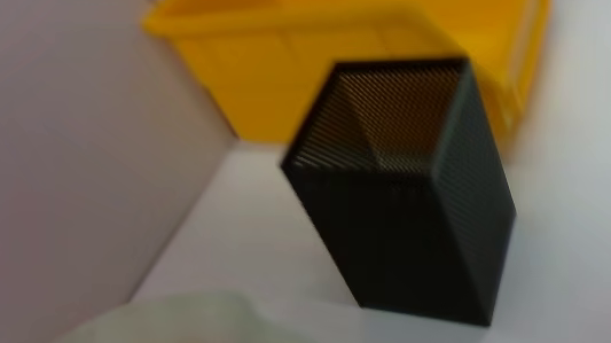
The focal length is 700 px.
1. Check whether the width of the trash can @ column 402, row 220 is under 6.5 inches. Write 1 for yes and 0 for no.
1
